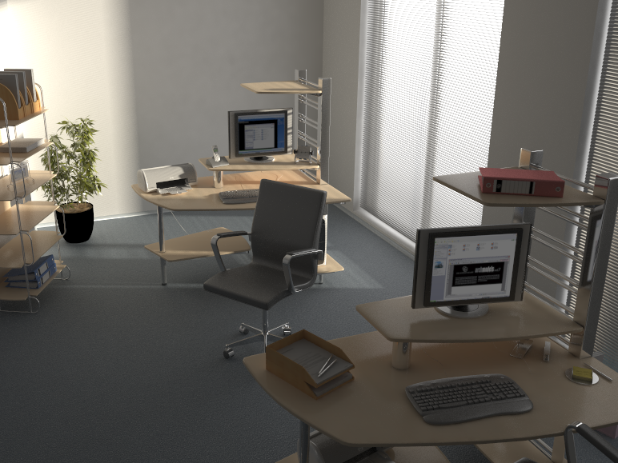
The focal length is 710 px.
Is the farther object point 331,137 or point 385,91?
point 331,137

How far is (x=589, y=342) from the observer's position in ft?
10.5

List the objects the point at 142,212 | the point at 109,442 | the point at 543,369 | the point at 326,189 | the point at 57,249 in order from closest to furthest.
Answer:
1. the point at 543,369
2. the point at 109,442
3. the point at 326,189
4. the point at 57,249
5. the point at 142,212

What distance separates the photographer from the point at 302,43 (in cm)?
713

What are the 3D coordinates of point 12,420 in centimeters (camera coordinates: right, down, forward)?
(-164, 105, 388)

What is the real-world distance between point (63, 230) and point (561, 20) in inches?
172

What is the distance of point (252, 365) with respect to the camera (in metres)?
3.10

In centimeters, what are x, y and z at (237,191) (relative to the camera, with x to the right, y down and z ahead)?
(-54, -30, 532)

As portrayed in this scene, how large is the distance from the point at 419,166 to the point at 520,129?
1.37 metres

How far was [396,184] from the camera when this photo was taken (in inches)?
250

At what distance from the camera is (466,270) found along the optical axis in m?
3.17

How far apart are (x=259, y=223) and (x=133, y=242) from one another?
84.6 inches

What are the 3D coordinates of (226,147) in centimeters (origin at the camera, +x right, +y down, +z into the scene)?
(-84, -86, 718)

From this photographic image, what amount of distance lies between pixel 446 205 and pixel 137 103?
306cm

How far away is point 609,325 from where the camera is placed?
14.1 ft

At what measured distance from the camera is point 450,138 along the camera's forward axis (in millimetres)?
5509

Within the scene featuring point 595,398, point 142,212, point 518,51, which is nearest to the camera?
point 595,398

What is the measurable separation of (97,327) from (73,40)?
2830 millimetres

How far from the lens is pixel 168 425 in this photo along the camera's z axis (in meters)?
3.88

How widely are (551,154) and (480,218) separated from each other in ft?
3.18

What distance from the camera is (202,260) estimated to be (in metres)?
6.00

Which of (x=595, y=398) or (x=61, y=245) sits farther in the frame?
(x=61, y=245)

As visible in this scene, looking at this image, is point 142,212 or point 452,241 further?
point 142,212
